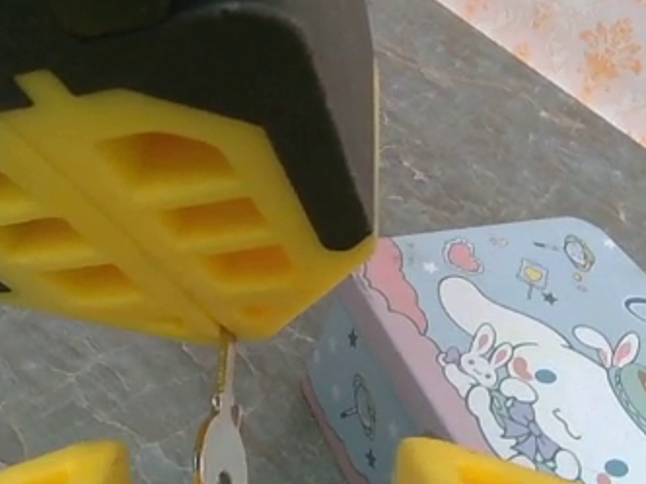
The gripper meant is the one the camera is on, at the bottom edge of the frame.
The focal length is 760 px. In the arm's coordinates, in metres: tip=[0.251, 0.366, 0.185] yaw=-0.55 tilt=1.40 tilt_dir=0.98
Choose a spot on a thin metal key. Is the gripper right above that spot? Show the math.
Thin metal key: pixel (218, 448)
Spot straight below the gripper: (265, 475)
Gap right in the image ≈ -0.007 m
Gap up in the image ≈ 0.003 m
Image right, in the arm's axes = (cos(yaw), sin(yaw)) = (cos(-0.55), sin(-0.55)) = (0.853, -0.523)
Image up, in the arm's axes = (-sin(yaw), cos(yaw)) = (0.523, 0.853)
Move = gap right · image right + gap up · image up = -0.007 · (0.853, -0.523) + 0.003 · (0.523, 0.853) = (-0.004, 0.006) m
Goal = tip + move = (0.251, 0.366) + (-0.004, 0.006) = (0.247, 0.372) m
Length of the move = √((-0.004)² + 0.006²) = 0.007 m
Lined up (within 0.02 m)? 0.007 < 0.02, so yes
